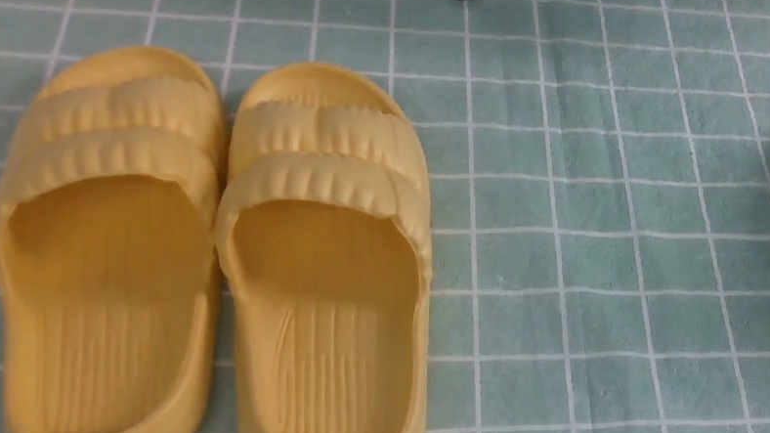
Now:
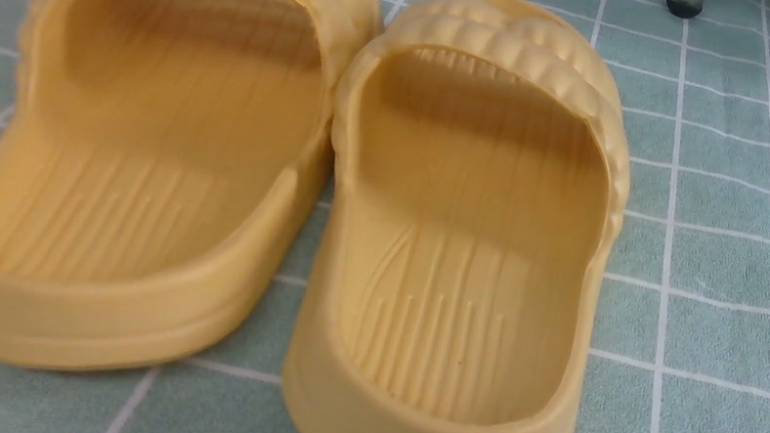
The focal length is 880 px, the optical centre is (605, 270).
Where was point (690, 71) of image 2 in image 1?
[474, 66]
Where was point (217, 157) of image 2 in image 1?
[144, 290]
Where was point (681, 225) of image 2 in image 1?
[481, 232]
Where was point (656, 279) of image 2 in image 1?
[468, 285]
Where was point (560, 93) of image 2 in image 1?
[367, 206]
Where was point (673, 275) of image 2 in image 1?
[480, 278]
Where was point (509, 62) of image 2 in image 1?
[326, 195]
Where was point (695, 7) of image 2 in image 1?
out of view
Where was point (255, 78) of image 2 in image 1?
[143, 203]
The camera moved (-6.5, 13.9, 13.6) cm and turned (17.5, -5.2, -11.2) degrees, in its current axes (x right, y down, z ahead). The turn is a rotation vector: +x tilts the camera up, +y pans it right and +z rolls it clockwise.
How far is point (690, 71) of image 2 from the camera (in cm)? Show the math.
Match in image 1: (474, 66)
Lens distortion: small
Without the rotation = (474, 66) rotated by (-17.5, 5.2, 11.2) degrees = (572, 324)
Parallax in y = 324 - 71 = 253 px
Pixels from centre = 324 - 270 = 54 px
Depth = (focal length * move down - pixels from centre * move ahead) / parallax = (880 * 13.9 - 54 * 13.6) / 253 = (12232 - 734.4) / 253 = 11497.6 / 253 = 45.4 cm
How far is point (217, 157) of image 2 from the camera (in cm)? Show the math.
Match in image 1: (144, 290)
Lens distortion: small
Without the rotation = (144, 290) rotated by (-17.5, 5.2, 11.2) degrees = (205, 476)
Parallax in y = 476 - 157 = 319 px
Pixels from centre = 476 - 270 = 206 px
Depth = (focal length * move down - pixels from centre * move ahead) / parallax = (880 * 13.9 - 206 * 13.6) / 319 = (12232 - 2801.6) / 319 = 9430.4 / 319 = 29.6 cm
